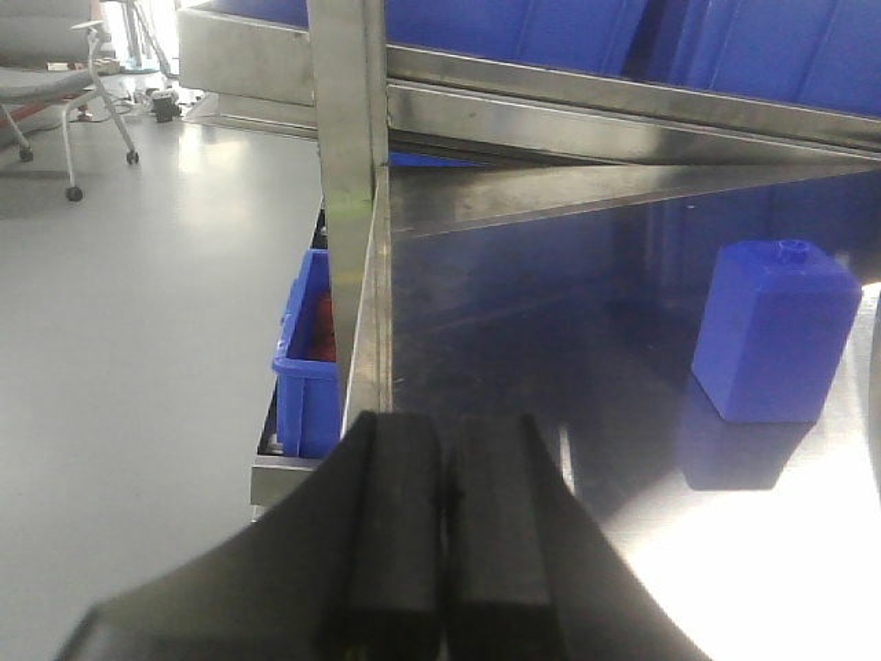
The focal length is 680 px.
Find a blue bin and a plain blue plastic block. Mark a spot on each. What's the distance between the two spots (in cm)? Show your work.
Blue bin: pixel (310, 409), depth ~ 91.8 cm
Plain blue plastic block: pixel (781, 302), depth ~ 26.9 cm
Gap across the image ~ 32.9 cm
Depth gap = 91.8 - 26.9 = 64.9 cm
Straight-line distance = sqrt(gap across the image**2 + depth gap**2) = sqrt(32.9**2 + 64.9**2) = 72.8 cm
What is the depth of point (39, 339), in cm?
183.9
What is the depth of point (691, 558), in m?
0.231
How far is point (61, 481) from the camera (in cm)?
137.8
